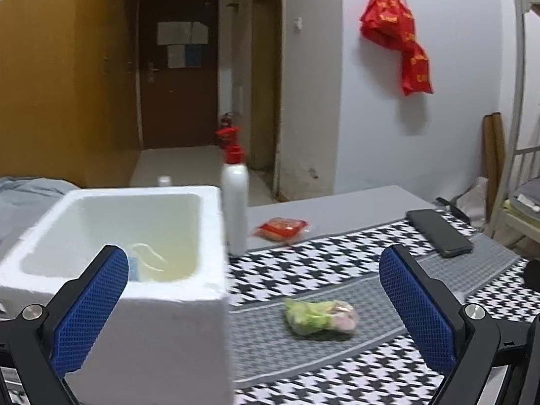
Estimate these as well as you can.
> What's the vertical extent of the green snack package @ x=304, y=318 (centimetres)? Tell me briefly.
The green snack package @ x=304, y=318 rises 3.4 cm from the table.
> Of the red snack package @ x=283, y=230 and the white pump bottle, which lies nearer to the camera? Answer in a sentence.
Of the two, the red snack package @ x=283, y=230 and the white pump bottle, the one nearest the camera is the white pump bottle.
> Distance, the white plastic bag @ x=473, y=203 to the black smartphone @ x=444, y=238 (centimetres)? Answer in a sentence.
A straight line from the white plastic bag @ x=473, y=203 to the black smartphone @ x=444, y=238 would be 177.2 cm long.
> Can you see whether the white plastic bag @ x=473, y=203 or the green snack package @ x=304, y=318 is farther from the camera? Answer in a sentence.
Measured from the camera, the farther of the white plastic bag @ x=473, y=203 and the green snack package @ x=304, y=318 is the white plastic bag.
